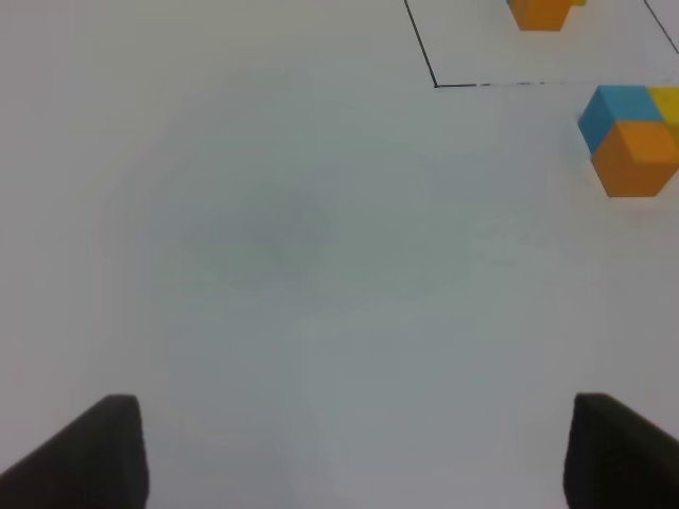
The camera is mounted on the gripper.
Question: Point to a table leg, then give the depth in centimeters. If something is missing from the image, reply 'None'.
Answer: None

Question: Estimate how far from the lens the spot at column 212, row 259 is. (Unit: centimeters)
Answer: 40.6 cm.

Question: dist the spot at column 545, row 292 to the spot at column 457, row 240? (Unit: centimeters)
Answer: 6.6 cm.

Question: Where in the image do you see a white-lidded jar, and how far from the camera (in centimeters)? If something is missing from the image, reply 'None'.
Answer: None

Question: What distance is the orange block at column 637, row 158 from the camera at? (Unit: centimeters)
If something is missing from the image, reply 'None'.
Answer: 44.6 cm.

